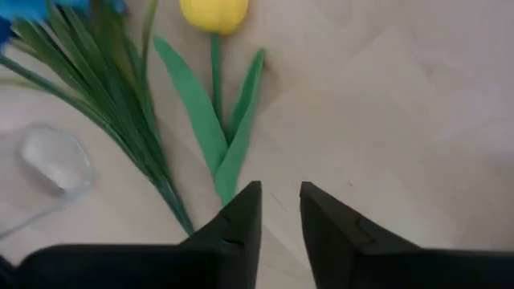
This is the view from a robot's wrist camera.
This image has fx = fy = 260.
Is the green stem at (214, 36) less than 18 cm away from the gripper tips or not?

yes

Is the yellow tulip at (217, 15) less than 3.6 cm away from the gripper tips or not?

no

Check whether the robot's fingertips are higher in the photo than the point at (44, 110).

no

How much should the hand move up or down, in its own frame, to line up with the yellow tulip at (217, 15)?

up 7.1 cm

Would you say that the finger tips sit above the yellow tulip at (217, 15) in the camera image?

no

